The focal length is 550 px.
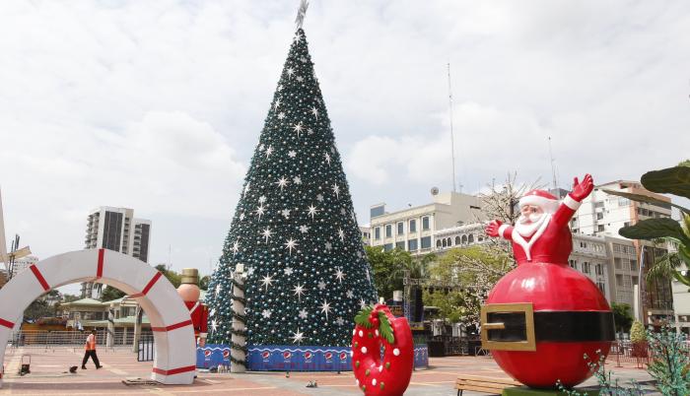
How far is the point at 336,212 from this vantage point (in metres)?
19.6

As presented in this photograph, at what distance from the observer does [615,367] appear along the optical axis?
2328 cm

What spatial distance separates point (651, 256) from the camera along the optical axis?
7719 cm

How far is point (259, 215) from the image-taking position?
1930 centimetres

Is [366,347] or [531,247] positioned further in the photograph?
[366,347]

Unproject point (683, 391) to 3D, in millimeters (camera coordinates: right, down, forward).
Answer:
(2673, 1529, 4352)

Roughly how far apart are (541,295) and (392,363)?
3745mm

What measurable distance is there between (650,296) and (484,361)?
177 ft

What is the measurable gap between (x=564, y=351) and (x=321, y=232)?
12.1 m

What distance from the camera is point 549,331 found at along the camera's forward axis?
25.0 ft

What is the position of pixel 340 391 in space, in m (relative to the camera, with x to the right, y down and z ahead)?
(-0.11, 4.74, 13.48)

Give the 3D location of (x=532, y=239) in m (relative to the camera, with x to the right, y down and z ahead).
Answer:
(2.91, 0.65, 8.54)

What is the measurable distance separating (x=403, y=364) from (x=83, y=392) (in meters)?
7.65

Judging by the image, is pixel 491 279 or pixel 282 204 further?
pixel 491 279

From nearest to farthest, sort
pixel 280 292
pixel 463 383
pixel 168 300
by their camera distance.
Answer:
1. pixel 463 383
2. pixel 168 300
3. pixel 280 292

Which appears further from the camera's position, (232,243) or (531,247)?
(232,243)

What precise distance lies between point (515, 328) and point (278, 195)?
12.6 m

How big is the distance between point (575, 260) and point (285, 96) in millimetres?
57244

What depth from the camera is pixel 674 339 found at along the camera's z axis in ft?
16.3

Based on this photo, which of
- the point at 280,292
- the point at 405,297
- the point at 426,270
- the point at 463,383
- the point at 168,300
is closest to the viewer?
the point at 463,383

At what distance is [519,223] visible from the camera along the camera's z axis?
8.90m

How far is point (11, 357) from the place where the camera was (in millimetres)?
27328

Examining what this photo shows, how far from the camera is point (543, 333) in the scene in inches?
301
